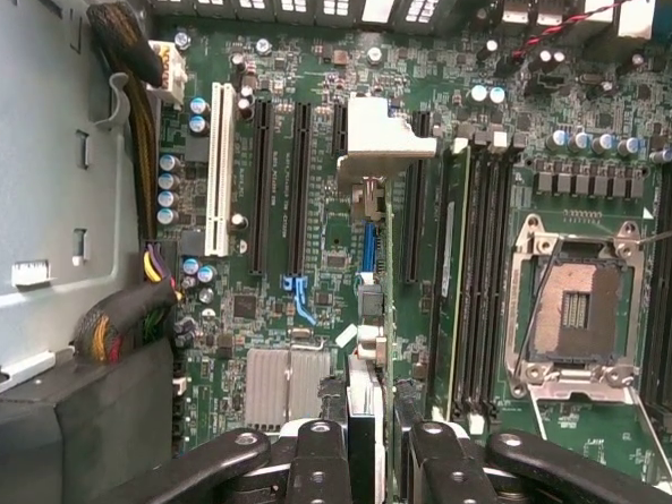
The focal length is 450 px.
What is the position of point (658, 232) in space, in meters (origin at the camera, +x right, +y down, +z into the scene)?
(0.181, -0.011, 0.245)

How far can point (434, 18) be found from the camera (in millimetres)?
222

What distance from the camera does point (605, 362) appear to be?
24.5 cm

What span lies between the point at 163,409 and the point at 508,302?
0.18 meters

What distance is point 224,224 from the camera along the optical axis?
22.5cm

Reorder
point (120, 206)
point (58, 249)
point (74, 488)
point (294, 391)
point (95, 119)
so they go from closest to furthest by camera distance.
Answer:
point (74, 488)
point (58, 249)
point (95, 119)
point (120, 206)
point (294, 391)

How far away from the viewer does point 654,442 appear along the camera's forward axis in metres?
0.23

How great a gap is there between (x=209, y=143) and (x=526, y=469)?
20.2cm

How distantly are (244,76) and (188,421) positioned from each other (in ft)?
0.61

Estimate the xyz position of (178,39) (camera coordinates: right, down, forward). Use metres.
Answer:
(-0.081, -0.110, 0.232)

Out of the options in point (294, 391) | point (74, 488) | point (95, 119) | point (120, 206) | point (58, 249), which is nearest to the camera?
point (74, 488)

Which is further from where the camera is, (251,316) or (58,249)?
(251,316)

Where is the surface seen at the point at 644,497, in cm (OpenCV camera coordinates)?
(5.6, 4.5, 7.8)

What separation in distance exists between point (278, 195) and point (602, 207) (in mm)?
179

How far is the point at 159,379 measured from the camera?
19.8 centimetres

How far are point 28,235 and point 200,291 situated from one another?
3.90 inches

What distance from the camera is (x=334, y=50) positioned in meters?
0.24

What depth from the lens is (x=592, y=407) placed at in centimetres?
24.9

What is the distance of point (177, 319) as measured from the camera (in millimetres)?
238

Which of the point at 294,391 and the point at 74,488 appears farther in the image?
the point at 294,391

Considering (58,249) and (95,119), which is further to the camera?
(95,119)

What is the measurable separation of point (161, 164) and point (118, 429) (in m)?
0.13

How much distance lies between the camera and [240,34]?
23.5 cm
